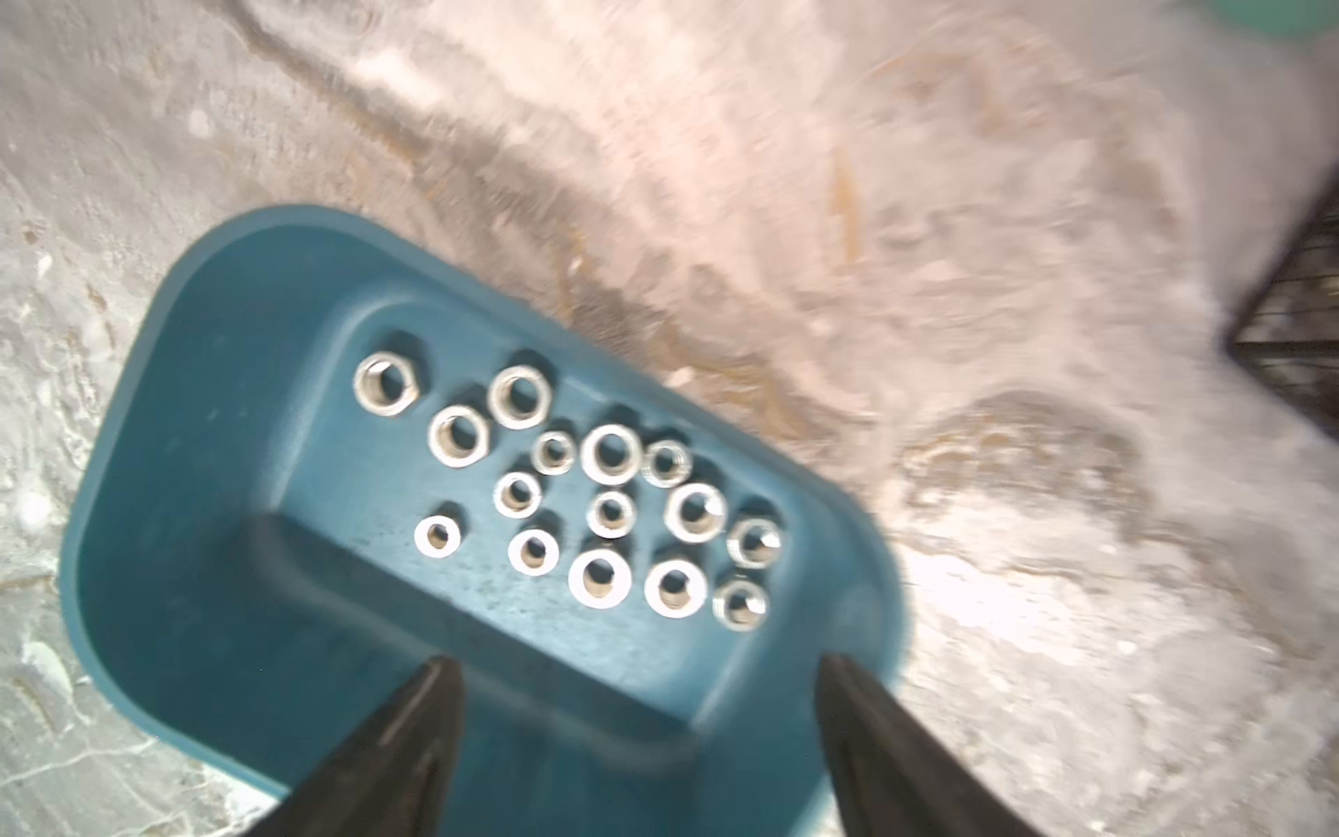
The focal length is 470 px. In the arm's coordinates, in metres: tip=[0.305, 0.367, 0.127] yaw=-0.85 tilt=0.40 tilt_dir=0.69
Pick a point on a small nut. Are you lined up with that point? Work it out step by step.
Small nut: pixel (509, 413)
Spot straight below the gripper: (642, 517)
Error right in the picture ≈ -0.058 m
Error up in the picture ≈ 0.043 m
Picture right, in the arm's axes = (cos(yaw), sin(yaw)) = (cos(-0.85), sin(-0.85)) = (0.660, -0.751)
Picture up, in the arm's axes = (-sin(yaw), cos(yaw)) = (0.751, 0.660)
Move = error right * picture right + error up * picture up = -0.058 * (0.660, -0.751) + 0.043 * (0.751, 0.660) = (-0.006, 0.072) m
Target = tip + move = (0.305, 0.367) + (-0.006, 0.072) = (0.299, 0.439) m
Distance to move = sqrt((-0.006)^2 + 0.072^2) = 0.072 m
Lined up (within 0.02 m)? 0.072 >= 0.02, so no
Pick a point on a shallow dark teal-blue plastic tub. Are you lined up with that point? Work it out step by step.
Shallow dark teal-blue plastic tub: pixel (258, 602)
Spot straight below the gripper: (642, 517)
Error right in the picture ≈ -0.149 m
Error up in the picture ≈ -0.024 m
Picture right, in the arm's axes = (cos(yaw), sin(yaw)) = (cos(-0.85), sin(-0.85)) = (0.660, -0.751)
Picture up, in the arm's axes = (-sin(yaw), cos(yaw)) = (0.751, 0.660)
Move = error right * picture right + error up * picture up = -0.149 * (0.660, -0.751) + (-0.024) * (0.751, 0.660) = (-0.116, 0.096) m
Target = tip + move = (0.305, 0.367) + (-0.116, 0.096) = (0.189, 0.463) m
Distance to move = sqrt((-0.116)^2 + 0.096^2) = 0.151 m
Lined up (within 0.02 m)? 0.151 >= 0.02, so no
